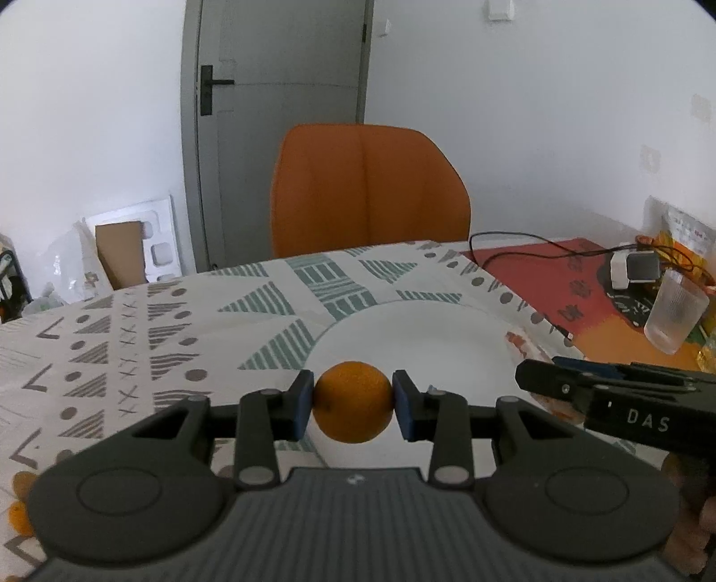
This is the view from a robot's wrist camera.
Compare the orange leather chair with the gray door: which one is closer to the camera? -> The orange leather chair.
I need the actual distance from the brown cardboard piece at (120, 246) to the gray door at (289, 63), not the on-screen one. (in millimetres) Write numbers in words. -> One thousand one hundred fifty-three millimetres.
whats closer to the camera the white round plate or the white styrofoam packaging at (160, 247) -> The white round plate.
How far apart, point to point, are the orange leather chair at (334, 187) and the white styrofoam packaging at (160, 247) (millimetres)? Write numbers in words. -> One thousand one hundred forty-five millimetres.
